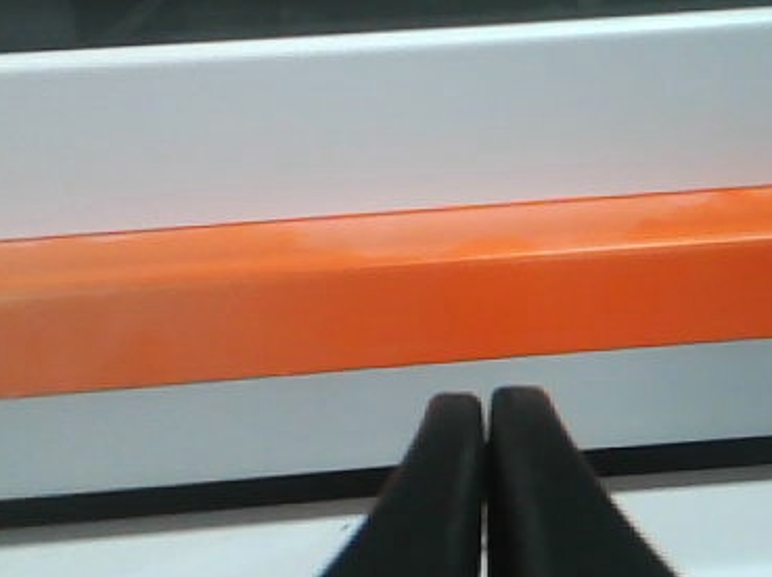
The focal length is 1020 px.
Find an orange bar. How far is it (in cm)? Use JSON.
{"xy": [511, 279], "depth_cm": 19.2}
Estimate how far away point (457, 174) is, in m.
0.20
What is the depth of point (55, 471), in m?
0.22
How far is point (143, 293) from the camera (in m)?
0.19
